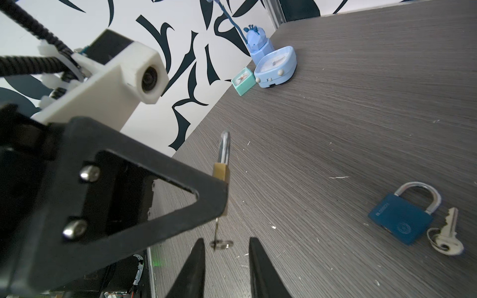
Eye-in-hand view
[request] With respect to the light blue alarm clock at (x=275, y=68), where is the blue padlock in depth from the camera: farther or closer?
[reply] closer
[request] To get the light blue alarm clock over to the blue padlock, would it have to go right or left in the image?
[reply] right
[request] In screen terms, is the light blue alarm clock up or down from the blue padlock?
[reply] up
